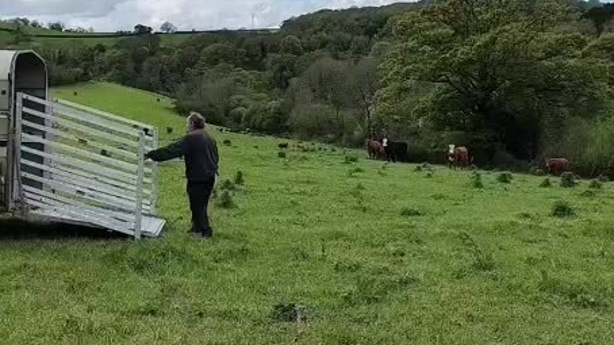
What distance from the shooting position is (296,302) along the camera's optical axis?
1032 centimetres

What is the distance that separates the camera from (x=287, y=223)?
667 inches

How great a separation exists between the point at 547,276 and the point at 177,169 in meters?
18.8

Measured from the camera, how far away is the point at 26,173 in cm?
1409

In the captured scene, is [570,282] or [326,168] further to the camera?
[326,168]

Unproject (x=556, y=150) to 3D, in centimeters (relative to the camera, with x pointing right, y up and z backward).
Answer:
(1399, 122, -4620)

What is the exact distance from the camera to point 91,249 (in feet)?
43.0

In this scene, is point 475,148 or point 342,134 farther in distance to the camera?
point 342,134

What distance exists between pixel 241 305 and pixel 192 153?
556cm

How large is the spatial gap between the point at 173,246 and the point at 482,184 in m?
17.9

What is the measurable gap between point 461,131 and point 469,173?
1842cm

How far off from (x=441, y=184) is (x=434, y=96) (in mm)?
27812

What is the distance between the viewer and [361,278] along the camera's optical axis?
11669 mm

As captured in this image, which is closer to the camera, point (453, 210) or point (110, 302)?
point (110, 302)

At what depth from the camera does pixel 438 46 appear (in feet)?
179

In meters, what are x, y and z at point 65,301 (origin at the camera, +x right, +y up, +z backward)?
(-2.87, -1.53, -9.90)

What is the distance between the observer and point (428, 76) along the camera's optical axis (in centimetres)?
5388

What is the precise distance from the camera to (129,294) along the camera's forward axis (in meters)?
10.3

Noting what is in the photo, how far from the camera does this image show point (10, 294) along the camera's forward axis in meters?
10.1

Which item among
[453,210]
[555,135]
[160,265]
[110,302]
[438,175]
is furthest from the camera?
[555,135]

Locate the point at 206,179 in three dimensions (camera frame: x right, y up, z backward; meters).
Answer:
(-1.82, -0.12, -14.93)

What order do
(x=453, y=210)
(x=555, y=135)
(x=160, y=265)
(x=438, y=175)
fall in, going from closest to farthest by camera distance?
(x=160, y=265) < (x=453, y=210) < (x=438, y=175) < (x=555, y=135)

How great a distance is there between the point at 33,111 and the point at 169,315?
19.8 feet
